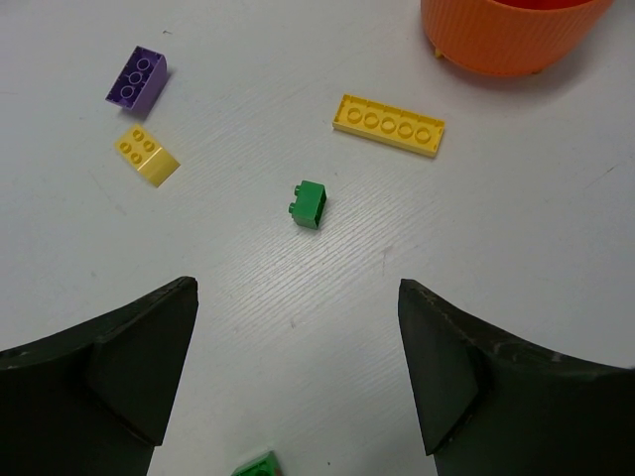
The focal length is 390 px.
How much deeper does the small green lego at (x=311, y=204) sit in the image than the point at (x=172, y=388)? 19.2 centimeters
For this image, determine the depth of the purple lego at (x=137, y=77). 37.9 centimeters
Distance of the yellow lego at (x=149, y=156) from the lens? 35.5 centimeters
What distance separates the yellow lego at (x=149, y=156) from the small green lego at (x=311, y=204)? 16.0 centimeters
If you stretched a string from the yellow plate at (x=389, y=125) straight to the purple lego at (x=137, y=77), how long would it be? 24.9 centimeters
